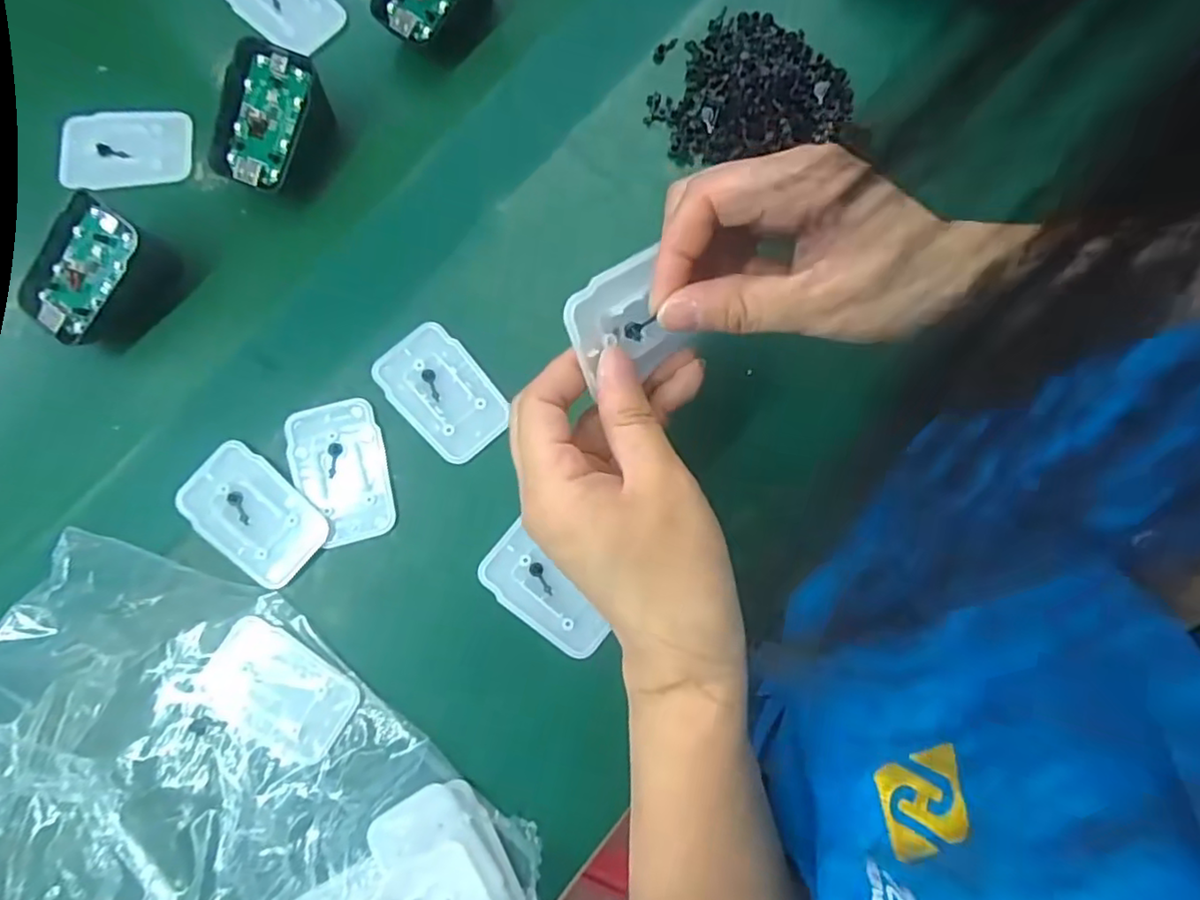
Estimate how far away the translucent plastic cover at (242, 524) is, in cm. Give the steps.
Endpoints: (198, 468), (304, 565)
True size ≈ 7.0 cm
Size in pixels = √((304 - 198)² + (565 - 468)²) = 144 px
Focal length ≈ 620 px
Distance from the camera = focal length × true size / size in pixels = 620 × 7.0 / 144 = 30.1 cm
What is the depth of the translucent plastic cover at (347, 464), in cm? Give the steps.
Endpoints: (323, 405), (358, 542)
True size ≈ 7.0 cm
Size in pixels = √((358 - 323)² + (542 - 405)²) = 141 px
Distance from the camera = focal length × true size / size in pixels = 620 × 7.0 / 141 = 30.8 cm
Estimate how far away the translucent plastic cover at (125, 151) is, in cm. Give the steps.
Endpoints: (59, 151), (192, 151)
True size ≈ 7.3 cm
Size in pixels = 192 - 59 = 133 px
Distance from the camera = focal length × true size / size in pixels = 620 × 7.3 / 133 = 34.0 cm
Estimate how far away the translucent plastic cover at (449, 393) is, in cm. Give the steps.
Endpoints: (399, 342), (486, 446)
True size ≈ 7.0 cm
Size in pixels = √((486 - 399)² + (446 - 342)²) = 136 px
Distance from the camera = focal length × true size / size in pixels = 620 × 7.0 / 136 = 31.9 cm
